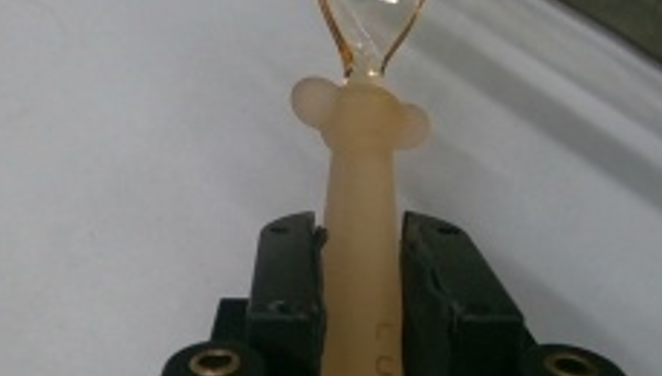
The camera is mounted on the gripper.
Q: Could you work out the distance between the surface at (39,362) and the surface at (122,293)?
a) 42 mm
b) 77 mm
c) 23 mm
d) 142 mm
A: c) 23 mm
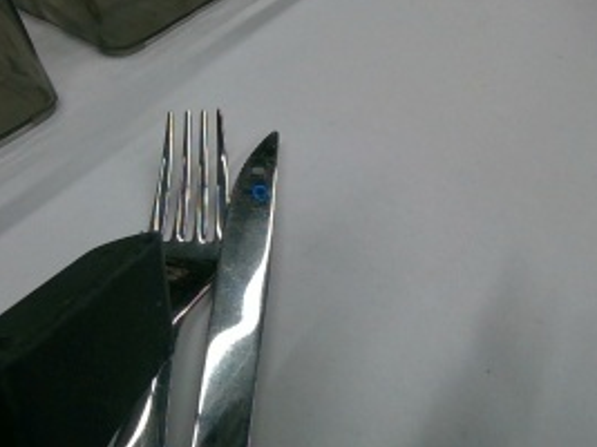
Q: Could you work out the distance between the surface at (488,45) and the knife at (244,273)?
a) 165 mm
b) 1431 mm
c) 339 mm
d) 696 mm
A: a) 165 mm
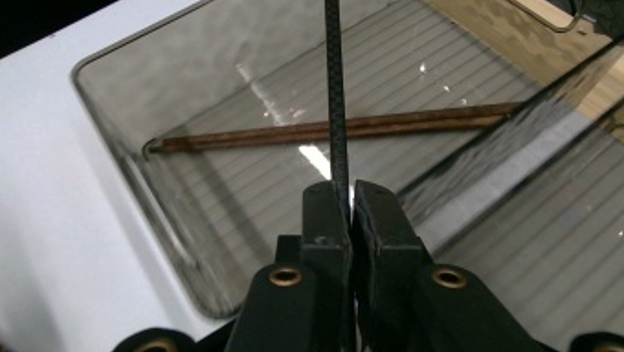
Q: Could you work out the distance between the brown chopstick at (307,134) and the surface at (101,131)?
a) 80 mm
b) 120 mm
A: b) 120 mm
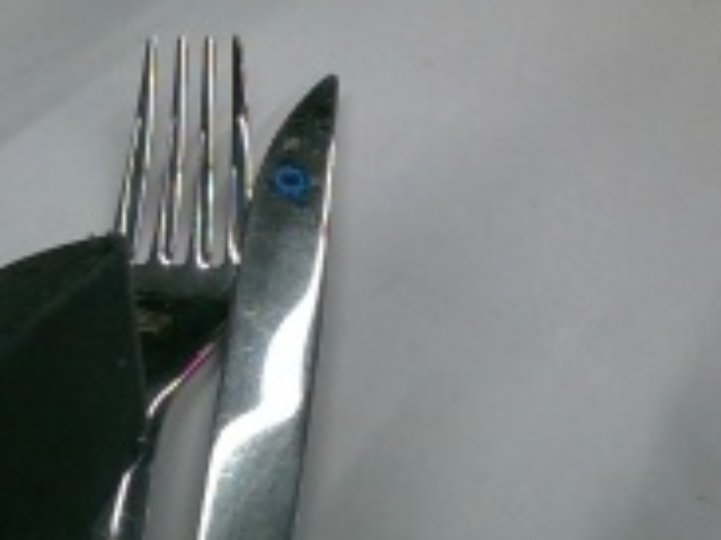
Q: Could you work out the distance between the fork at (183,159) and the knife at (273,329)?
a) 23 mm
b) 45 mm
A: b) 45 mm
